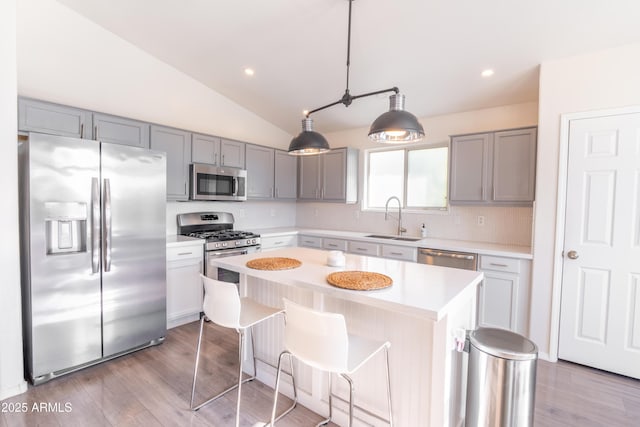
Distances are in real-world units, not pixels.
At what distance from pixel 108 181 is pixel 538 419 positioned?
354 centimetres

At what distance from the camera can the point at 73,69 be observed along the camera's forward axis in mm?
3051

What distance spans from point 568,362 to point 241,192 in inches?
154

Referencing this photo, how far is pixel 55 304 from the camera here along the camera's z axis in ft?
7.28

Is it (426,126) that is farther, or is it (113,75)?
(426,126)

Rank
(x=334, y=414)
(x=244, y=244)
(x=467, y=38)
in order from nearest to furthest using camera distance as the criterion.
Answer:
(x=334, y=414) → (x=467, y=38) → (x=244, y=244)

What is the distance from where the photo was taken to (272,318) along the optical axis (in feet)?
7.22

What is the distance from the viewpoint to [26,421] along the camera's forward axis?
6.02 ft

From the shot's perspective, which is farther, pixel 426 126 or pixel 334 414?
pixel 426 126

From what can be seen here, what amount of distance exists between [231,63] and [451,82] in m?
2.44

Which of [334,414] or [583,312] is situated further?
[583,312]

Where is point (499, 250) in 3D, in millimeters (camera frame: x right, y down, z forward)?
(1755, 362, 2932)

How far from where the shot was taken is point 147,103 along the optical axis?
11.7 feet

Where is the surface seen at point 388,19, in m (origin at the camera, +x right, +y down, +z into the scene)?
(0.57, -1.61, 2.48)

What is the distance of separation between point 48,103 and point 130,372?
240 centimetres

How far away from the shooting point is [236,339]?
2.94 meters

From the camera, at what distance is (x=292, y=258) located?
230 centimetres

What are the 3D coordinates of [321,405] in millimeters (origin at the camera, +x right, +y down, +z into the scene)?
(10, 1241, 1938)

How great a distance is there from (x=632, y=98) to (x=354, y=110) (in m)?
2.65

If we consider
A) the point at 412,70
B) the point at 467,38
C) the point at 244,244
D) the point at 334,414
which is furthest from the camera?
the point at 244,244

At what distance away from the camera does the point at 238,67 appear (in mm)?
3520

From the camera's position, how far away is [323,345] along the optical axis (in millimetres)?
1350

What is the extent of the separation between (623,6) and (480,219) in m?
2.12
